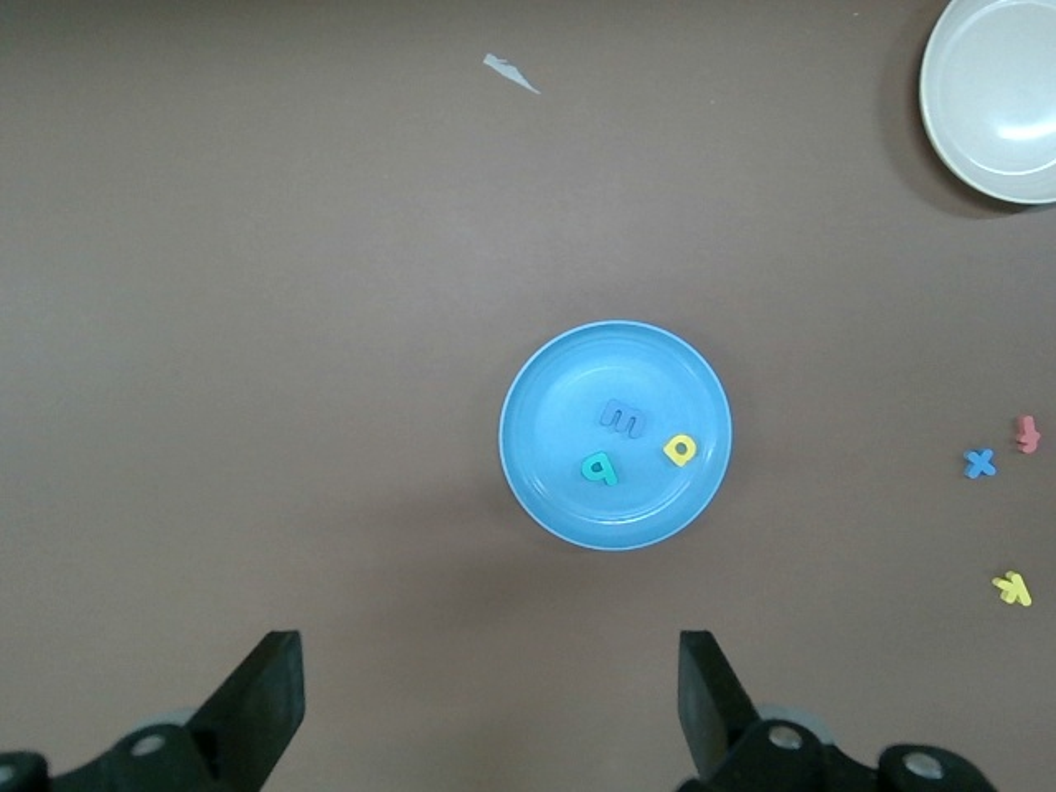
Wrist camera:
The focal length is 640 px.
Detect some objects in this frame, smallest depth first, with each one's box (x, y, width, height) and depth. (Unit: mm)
white bowl: [921, 0, 135, 205], 534 mm
blue letter: [601, 399, 44, 40], 558 mm
blue plate: [498, 320, 235, 231], 560 mm
yellow letter: [663, 434, 33, 33], 560 mm
teal letter: [581, 452, 36, 35], 561 mm

